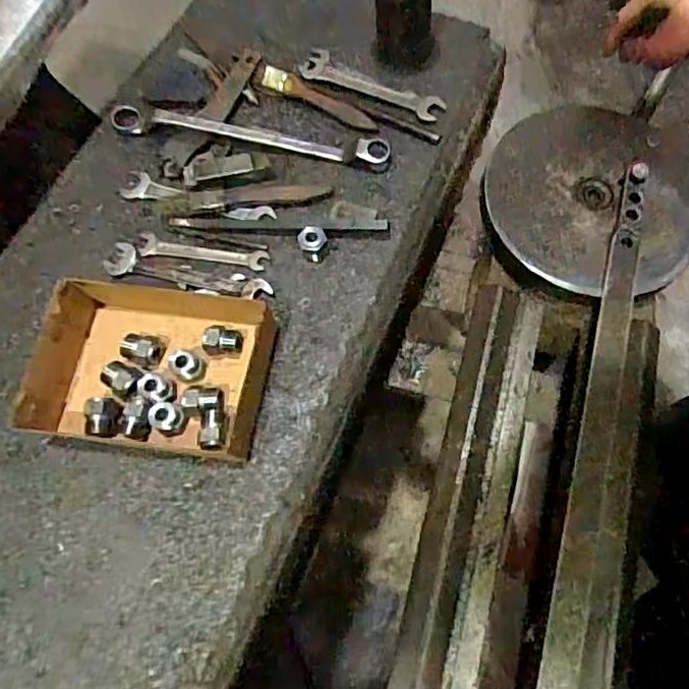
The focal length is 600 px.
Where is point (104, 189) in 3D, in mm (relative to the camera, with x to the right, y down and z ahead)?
(-216, -143, 561)

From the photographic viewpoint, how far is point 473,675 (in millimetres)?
418

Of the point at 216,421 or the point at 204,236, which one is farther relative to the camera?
the point at 204,236

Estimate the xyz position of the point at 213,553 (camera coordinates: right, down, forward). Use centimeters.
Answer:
(-9.1, 14.7, 46.0)

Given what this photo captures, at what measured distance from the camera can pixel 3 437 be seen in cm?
49.8

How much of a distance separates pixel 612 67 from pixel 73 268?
5.263 feet

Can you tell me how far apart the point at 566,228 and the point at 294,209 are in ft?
0.78

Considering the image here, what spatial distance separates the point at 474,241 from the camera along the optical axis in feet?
2.12

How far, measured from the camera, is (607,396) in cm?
43.0

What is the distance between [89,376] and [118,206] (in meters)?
0.16

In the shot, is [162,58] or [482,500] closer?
[482,500]

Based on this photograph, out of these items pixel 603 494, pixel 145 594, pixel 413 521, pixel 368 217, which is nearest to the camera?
pixel 603 494

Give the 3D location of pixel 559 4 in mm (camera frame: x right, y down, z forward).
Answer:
(616, -978, 1575)

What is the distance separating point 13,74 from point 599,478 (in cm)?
53.8

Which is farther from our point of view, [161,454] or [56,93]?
[56,93]

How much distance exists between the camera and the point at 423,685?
40.4cm

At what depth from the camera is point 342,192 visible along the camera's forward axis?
0.53 m

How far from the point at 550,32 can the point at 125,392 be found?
1659 millimetres

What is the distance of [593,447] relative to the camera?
41.7 centimetres

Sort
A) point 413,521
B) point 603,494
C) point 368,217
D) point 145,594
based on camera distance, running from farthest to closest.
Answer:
1. point 413,521
2. point 368,217
3. point 145,594
4. point 603,494

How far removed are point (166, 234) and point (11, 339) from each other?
0.483 feet

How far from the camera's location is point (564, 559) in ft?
1.31

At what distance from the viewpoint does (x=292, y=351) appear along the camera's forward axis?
498 mm
